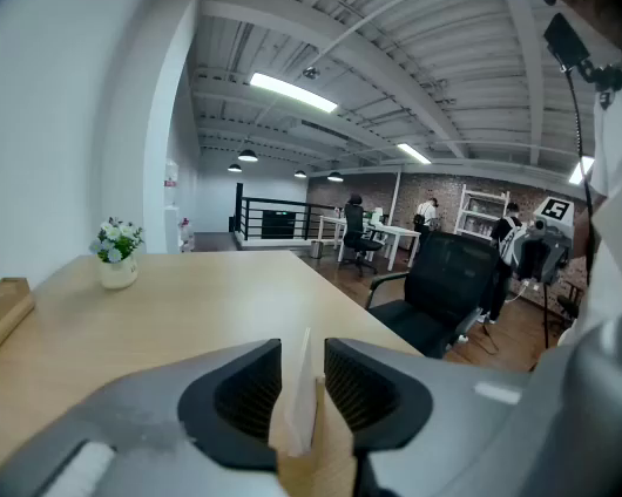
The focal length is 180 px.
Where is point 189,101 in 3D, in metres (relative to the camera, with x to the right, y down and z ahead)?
(-1.979, -2.498, 2.046)

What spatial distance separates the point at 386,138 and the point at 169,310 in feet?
15.64

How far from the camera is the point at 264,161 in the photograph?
479.6 cm

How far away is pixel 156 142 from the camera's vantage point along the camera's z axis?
75.3 cm

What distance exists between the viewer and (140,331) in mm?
221

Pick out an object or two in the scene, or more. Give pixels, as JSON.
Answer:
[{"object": "card", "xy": [301, 403]}]

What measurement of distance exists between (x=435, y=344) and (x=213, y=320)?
0.98 meters

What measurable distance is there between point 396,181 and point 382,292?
11.699 feet

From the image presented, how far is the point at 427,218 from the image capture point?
348.9 centimetres

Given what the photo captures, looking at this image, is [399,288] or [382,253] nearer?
[399,288]

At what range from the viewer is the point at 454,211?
333.0 centimetres

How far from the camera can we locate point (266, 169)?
4.86 meters

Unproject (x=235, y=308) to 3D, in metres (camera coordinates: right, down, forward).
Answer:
(-0.168, 0.137, 0.364)

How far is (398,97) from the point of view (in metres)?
2.08

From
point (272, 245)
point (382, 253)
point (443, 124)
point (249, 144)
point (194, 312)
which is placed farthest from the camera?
point (249, 144)

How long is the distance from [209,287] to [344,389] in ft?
1.45

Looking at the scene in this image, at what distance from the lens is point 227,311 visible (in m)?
0.35

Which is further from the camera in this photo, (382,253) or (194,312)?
(382,253)
